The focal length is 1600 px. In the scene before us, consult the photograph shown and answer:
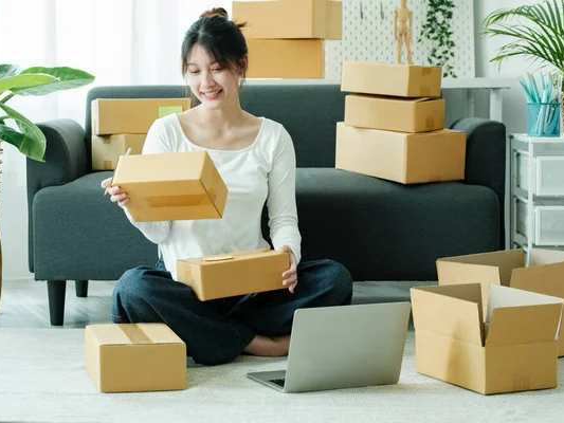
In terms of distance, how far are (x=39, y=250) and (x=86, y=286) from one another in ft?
3.74

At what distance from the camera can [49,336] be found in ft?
15.0

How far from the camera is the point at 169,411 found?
334 centimetres

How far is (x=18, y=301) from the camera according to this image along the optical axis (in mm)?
5765

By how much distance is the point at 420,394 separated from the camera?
140 inches

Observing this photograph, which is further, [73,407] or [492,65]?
[492,65]

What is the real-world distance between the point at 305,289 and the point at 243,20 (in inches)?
76.4

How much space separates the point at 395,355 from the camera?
366cm

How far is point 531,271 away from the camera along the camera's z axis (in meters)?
4.01

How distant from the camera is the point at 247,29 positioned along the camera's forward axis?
5.80 metres

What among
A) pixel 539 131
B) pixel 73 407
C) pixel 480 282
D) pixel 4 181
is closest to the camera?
pixel 73 407

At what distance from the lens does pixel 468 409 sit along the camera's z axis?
11.1 ft

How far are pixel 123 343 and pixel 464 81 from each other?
315 centimetres

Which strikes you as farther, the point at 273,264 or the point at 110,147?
the point at 110,147

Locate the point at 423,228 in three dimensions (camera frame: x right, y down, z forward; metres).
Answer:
(0.43, 0.05, 4.82)

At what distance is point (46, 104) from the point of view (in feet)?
21.6

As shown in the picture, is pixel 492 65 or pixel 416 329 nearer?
pixel 416 329

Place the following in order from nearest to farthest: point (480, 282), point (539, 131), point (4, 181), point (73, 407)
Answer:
1. point (73, 407)
2. point (480, 282)
3. point (539, 131)
4. point (4, 181)

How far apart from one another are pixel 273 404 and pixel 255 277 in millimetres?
531

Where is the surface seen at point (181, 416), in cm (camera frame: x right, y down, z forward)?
(-21, 42, 330)

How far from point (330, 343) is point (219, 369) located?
530 mm

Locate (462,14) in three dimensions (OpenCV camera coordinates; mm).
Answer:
(804, -877, 7121)

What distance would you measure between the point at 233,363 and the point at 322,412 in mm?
766
